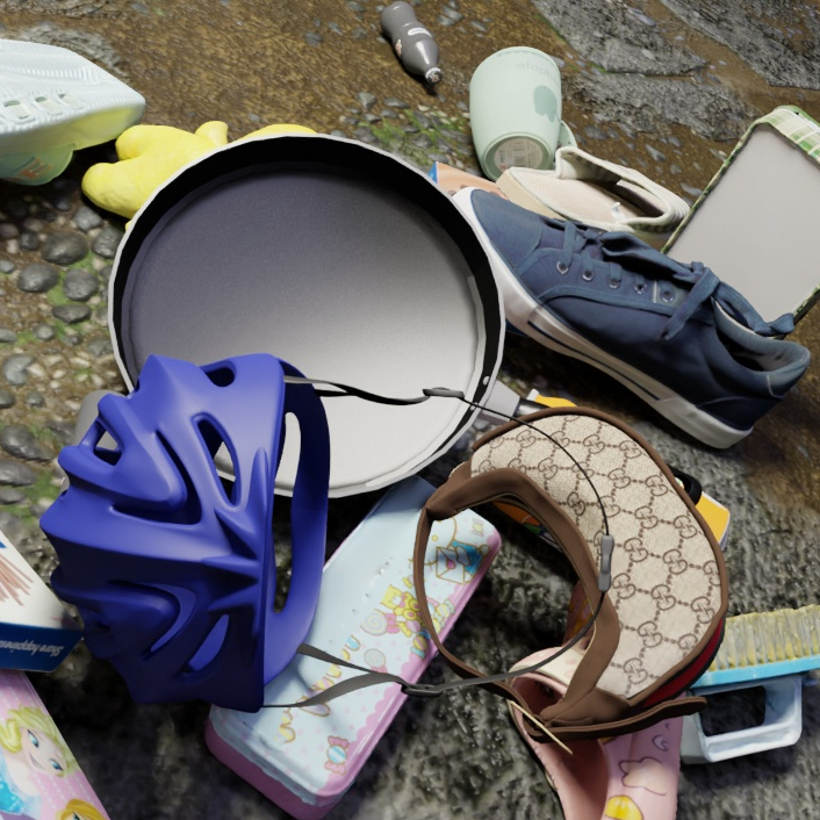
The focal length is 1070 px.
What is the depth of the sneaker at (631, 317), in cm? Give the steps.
Edges: (453, 196), (793, 387)
Real size across the view ≈ 27.3 cm
Apparent size = √((793 − 453)² + (387 − 196)²) = 390 px
Distance from the camera = focal length × real size / apparent size = 1070 × 27.3 / 390 = 74.9 cm
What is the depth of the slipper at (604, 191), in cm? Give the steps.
Edges: (506, 169), (673, 230)
Real size across the view ≈ 15.0 cm
Apparent size = √((673 − 506)² + (230 − 169)²) = 178 px
Distance from the camera = focal length × real size / apparent size = 1070 × 15.0 / 178 = 90.2 cm
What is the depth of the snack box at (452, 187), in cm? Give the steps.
Edges: (437, 161), (526, 335)
Real size across the view ≈ 15.3 cm
Apparent size = √((526 − 437)² + (335 − 161)²) = 195 px
Distance from the camera = focal length × real size / apparent size = 1070 × 15.3 / 195 = 84.0 cm
